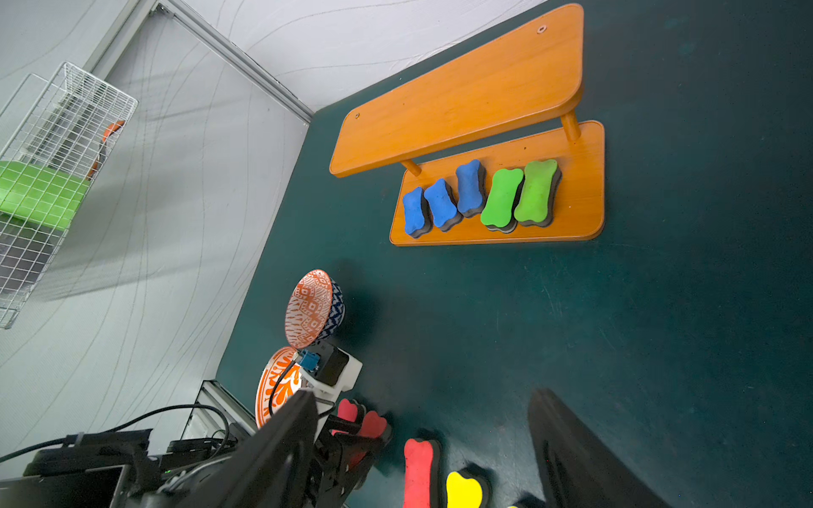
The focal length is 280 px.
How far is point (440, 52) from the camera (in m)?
0.587
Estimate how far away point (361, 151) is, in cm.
34.3
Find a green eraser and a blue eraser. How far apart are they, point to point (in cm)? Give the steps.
Green eraser: pixel (543, 175), depth ≈ 32.3 cm
Blue eraser: pixel (470, 172), depth ≈ 38.1 cm
Difference in the image plane ≈ 7.3 cm
Depth difference = 38.1 - 32.3 = 5.8 cm
Total distance = √(difference in the image plane² + depth difference²) = √(7.3² + 5.8²) = 9.3 cm
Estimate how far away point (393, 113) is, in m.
0.330
